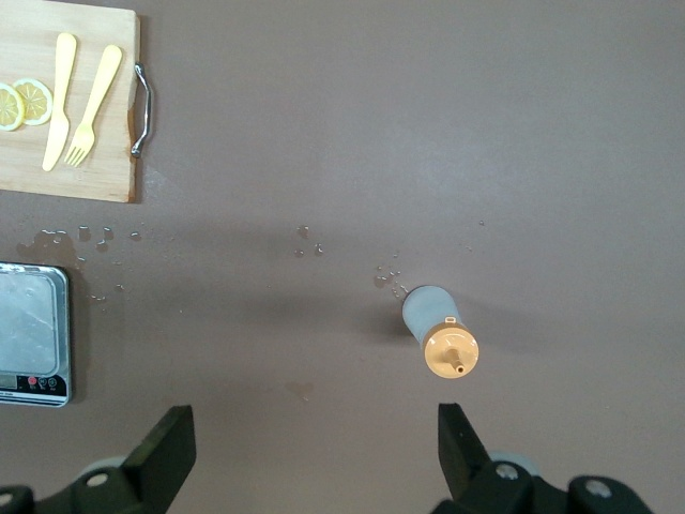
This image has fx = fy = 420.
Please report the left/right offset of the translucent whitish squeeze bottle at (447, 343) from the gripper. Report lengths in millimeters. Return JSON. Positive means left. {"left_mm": -113}
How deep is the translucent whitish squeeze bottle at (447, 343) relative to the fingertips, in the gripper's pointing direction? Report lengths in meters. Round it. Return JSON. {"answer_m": 0.23}
